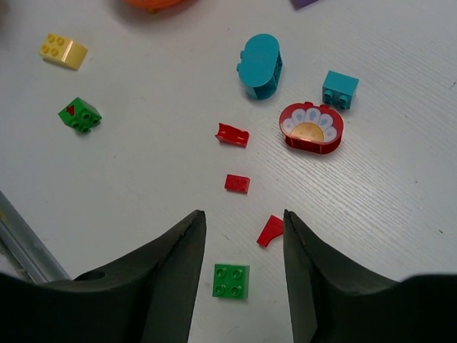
(1) A guess about which side of the yellow brick @ (x=61, y=50) the small teal brick @ (x=340, y=86) is on turned out correct. Which side was guessed, left or right?
Solution: right
(2) If you cut the photo vertically between the green brick @ (x=230, y=278) and the yellow brick @ (x=61, y=50), would the yellow brick @ (x=61, y=50) be on the left-hand piece?
Solution: yes
(3) Which way, right or left, is the wrong direction to pan the camera to centre the small teal brick @ (x=340, y=86)?
Solution: left
